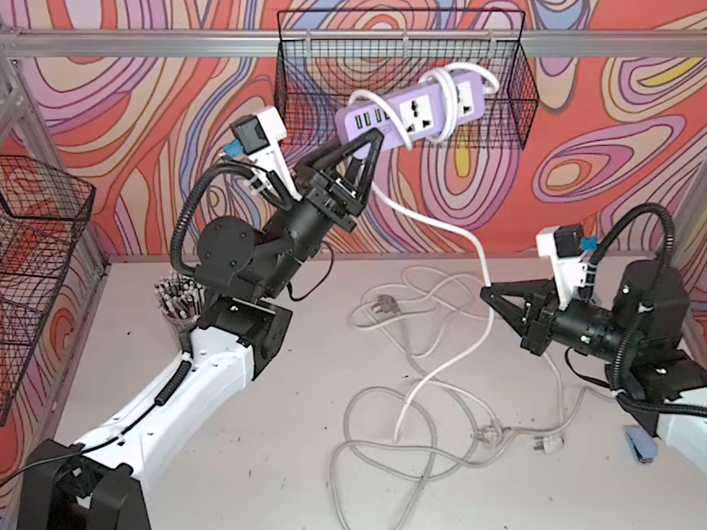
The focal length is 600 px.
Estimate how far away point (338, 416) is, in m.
0.992
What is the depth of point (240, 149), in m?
0.578
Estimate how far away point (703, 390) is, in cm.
58.7
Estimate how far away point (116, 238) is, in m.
1.219
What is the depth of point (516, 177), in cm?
112.6
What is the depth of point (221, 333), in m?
0.589
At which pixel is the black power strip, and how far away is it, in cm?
(425, 402), 101.2 cm
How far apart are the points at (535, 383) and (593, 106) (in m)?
0.486
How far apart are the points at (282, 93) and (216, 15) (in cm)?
14.5
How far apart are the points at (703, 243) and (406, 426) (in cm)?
69.0
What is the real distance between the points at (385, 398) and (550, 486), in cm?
29.3
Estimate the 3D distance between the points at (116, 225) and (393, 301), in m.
0.577
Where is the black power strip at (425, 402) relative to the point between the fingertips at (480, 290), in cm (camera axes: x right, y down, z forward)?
-4.2, 18.0, 25.3
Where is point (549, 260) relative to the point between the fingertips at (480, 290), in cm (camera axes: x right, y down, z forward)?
6.0, -2.9, -8.6
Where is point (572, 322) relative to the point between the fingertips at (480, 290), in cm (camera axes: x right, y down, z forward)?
9.0, 4.1, -7.4
